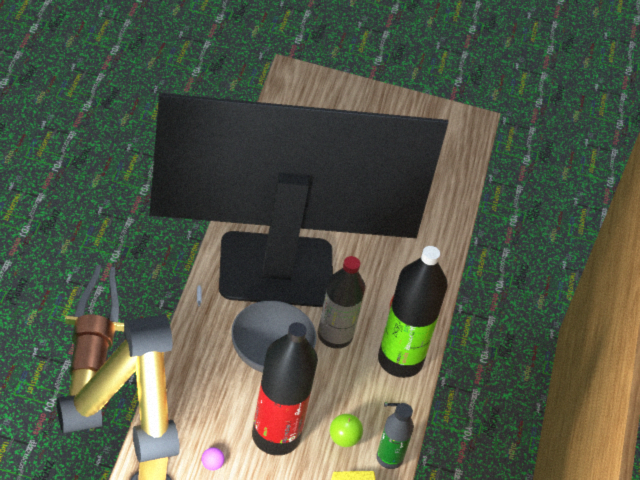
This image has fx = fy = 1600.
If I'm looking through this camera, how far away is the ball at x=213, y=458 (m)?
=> 2.77
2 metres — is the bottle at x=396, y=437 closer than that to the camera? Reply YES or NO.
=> NO.
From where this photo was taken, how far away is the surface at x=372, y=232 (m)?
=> 3.02
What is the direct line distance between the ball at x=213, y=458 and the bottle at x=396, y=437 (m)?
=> 0.32
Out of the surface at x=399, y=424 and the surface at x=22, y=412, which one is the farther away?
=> surface at x=22, y=412
